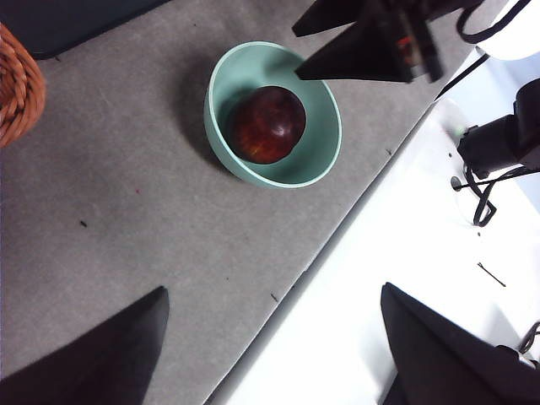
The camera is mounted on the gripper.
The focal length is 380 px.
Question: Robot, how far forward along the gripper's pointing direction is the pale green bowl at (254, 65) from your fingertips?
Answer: Along where the gripper points, the separation between its tips and the pale green bowl at (254, 65) is 24.3 centimetres.

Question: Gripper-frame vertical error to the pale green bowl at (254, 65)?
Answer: For the arm to point straight at the pale green bowl at (254, 65), its up/down shift in the gripper's own frame is 6.6 centimetres up.

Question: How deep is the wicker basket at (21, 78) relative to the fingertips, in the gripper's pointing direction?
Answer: Along the gripper's pointing direction, the wicker basket at (21, 78) lies ahead of the fingertips by 11.4 centimetres.

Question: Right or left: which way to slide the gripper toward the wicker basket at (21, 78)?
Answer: The side of the gripper that the wicker basket at (21, 78) is on is the left.

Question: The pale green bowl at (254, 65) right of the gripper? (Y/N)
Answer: N

